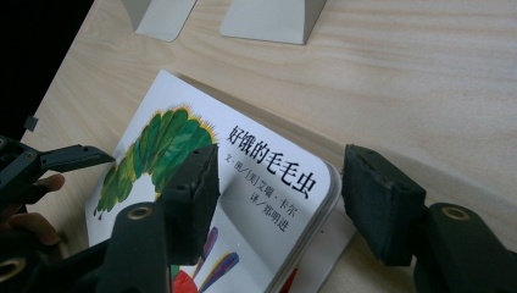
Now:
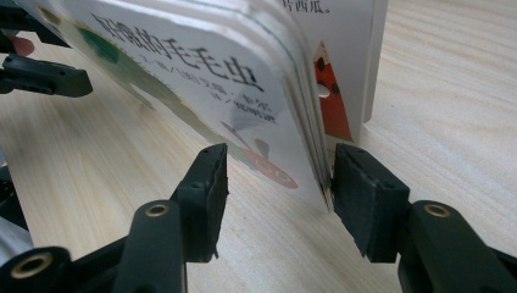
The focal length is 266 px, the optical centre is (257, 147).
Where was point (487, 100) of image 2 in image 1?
[515, 90]
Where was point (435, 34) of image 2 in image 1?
[419, 12]
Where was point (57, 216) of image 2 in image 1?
out of view
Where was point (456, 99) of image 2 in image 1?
[467, 98]
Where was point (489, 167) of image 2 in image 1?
out of view
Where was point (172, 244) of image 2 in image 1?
on the gripper
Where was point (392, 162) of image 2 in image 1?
hidden
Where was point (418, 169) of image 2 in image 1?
hidden
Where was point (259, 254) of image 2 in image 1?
out of view
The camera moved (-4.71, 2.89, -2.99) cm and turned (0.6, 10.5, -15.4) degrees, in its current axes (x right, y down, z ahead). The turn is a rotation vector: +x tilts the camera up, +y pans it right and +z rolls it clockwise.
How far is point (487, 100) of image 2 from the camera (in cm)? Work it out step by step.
Same point in image 1: (515, 90)
Lens distortion: small
With the camera's turn undone = (515, 90) rotated by (-0.6, -10.5, 15.4) degrees = (438, 155)
Parallax in y = 155 − 100 = 55 px
Pixels from centre = 155 − 147 = 8 px
Depth = (focal length × move down − pixels from centre × move ahead) ÷ parallax = (266 × 2.89 − 8 × (-2.99)) ÷ 55 = (768.74 − (-23.92)) ÷ 55 = 792.66 ÷ 55 = 14.4 cm
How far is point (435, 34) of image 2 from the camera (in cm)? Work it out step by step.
Same point in image 1: (419, 12)
Lens distortion: small
With the camera's turn undone = (419, 12) rotated by (-0.6, -10.5, 15.4) degrees = (384, 65)
Parallax in x = 384 − 435 = -51 px
Pixels from centre = 384 − 257 = 127 px
Depth = (focal length × move right − pixels from centre × move ahead) ÷ parallax = (266 × (-4.71) − 127 × (-2.99)) ÷ (-51) = (-1252.86 − (-379.73)) ÷ (-51) = -873.13 ÷ (-51) = 17.1 cm
